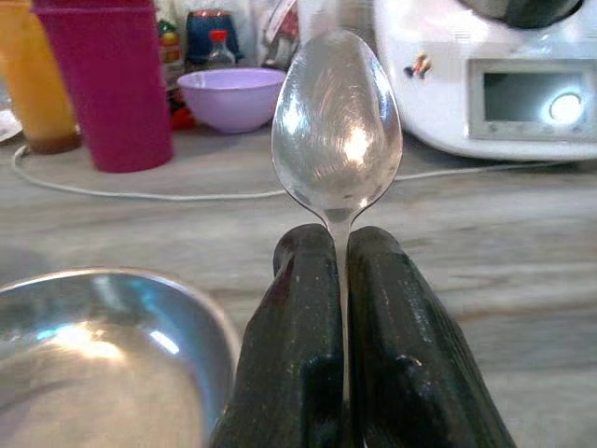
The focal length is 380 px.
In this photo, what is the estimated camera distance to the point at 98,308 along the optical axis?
0.595ft

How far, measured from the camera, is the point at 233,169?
38.3 centimetres

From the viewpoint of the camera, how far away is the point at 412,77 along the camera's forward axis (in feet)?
1.235

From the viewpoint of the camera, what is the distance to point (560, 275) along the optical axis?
0.224m

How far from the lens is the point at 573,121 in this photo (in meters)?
0.350

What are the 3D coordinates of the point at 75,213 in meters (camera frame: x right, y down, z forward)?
(-0.185, -0.004, 0.310)

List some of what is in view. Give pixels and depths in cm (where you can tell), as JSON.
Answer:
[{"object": "spoon", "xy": [338, 122], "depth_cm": 12.0}, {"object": "white cable", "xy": [140, 195]}]

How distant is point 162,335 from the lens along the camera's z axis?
0.557ft

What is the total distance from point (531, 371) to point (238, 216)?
8.33 inches

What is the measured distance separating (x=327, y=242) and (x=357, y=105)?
5.3 centimetres

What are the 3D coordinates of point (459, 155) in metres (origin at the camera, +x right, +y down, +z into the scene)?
(0.155, -0.061, 0.367)

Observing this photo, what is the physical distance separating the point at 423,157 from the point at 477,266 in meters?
0.188

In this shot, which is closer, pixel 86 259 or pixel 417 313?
pixel 417 313

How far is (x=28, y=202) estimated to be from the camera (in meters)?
0.331

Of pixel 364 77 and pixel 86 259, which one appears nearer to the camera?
pixel 364 77

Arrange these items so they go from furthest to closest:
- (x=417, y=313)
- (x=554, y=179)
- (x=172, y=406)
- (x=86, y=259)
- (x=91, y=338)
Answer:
(x=554, y=179) → (x=86, y=259) → (x=91, y=338) → (x=172, y=406) → (x=417, y=313)

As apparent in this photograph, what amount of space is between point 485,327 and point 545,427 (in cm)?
5.2

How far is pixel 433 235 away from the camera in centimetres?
26.6
